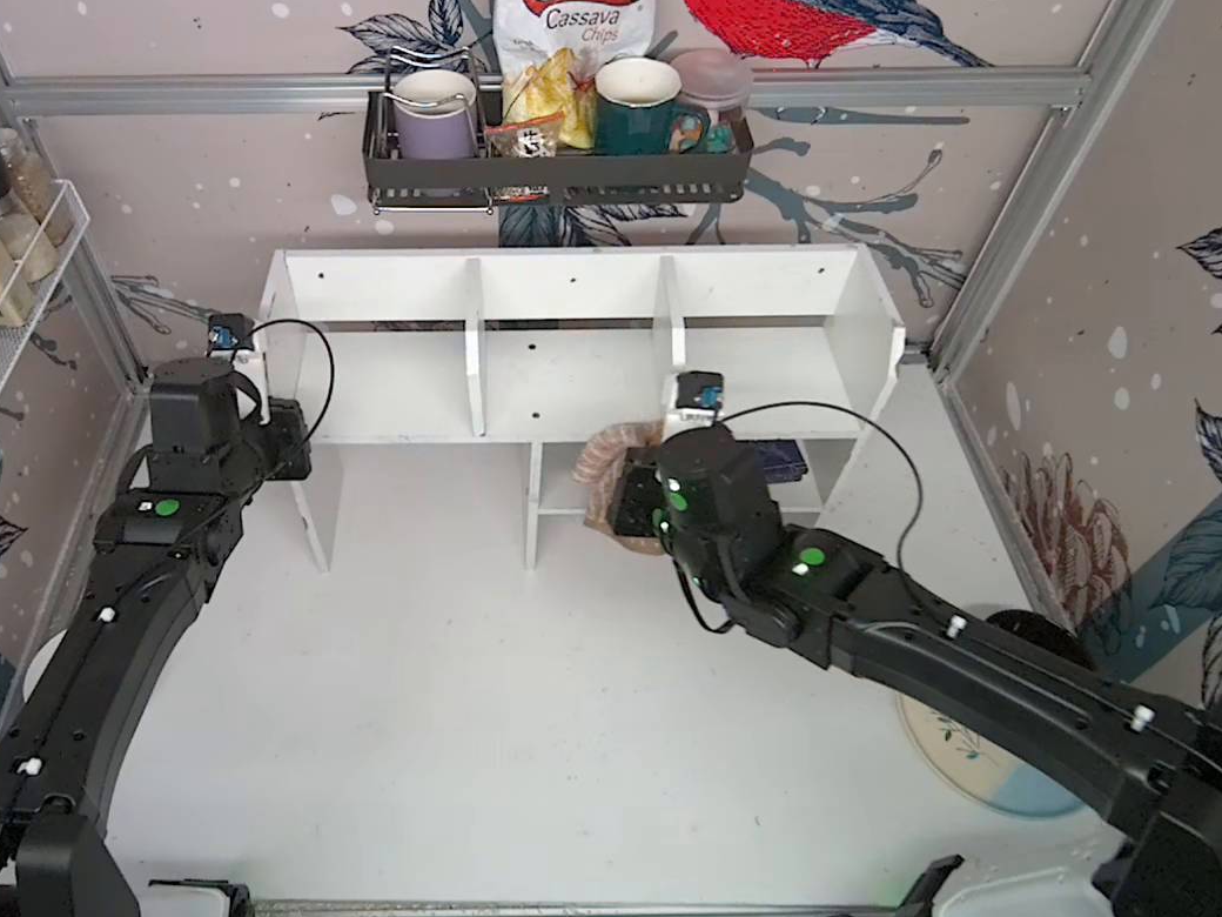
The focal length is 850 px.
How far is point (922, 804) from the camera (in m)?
0.853
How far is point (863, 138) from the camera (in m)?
1.047
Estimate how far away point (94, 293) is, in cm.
114.3
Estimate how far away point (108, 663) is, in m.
0.486
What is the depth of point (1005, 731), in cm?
48.6
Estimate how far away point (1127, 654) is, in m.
0.934
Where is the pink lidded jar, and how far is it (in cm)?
(717, 80), 86.0 cm
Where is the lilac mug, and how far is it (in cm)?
(436, 107), 80.5 cm
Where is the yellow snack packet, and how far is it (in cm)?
(550, 102), 86.2 cm
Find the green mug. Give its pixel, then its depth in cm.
(637, 106), 81.5 cm
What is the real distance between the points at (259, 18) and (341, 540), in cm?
59.5
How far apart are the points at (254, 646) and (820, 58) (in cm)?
91.9
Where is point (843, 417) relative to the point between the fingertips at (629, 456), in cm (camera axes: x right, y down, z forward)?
15.9, -3.5, -10.6
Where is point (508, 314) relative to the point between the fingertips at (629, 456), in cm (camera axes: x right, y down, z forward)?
-11.3, -14.4, 7.4
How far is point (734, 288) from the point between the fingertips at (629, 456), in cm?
21.4
